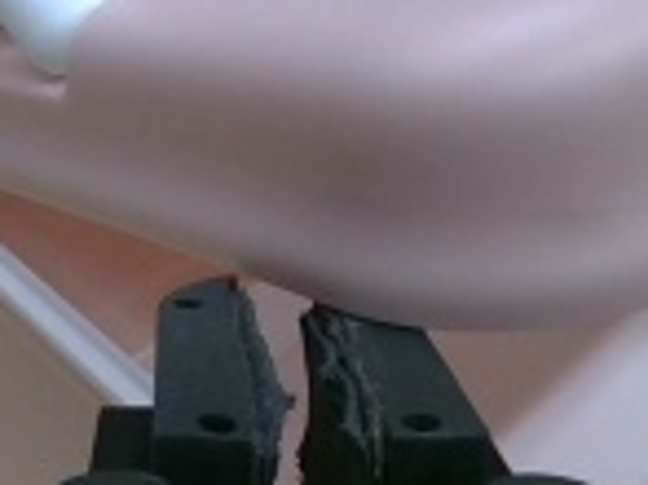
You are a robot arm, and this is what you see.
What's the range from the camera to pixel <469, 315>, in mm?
Depth: 99 millimetres.
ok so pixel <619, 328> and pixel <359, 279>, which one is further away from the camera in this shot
Pixel <619, 328> is the farther one.
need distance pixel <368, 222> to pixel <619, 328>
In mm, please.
It's about 119 millimetres.
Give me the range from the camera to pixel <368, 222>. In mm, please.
I'd say 96 millimetres.
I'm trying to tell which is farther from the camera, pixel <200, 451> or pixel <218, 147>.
The farther one is pixel <218, 147>.
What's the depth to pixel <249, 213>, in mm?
105 millimetres from the camera.
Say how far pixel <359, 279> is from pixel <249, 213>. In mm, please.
About 15 millimetres apart.
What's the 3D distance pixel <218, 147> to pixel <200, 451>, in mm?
Approximately 39 millimetres.
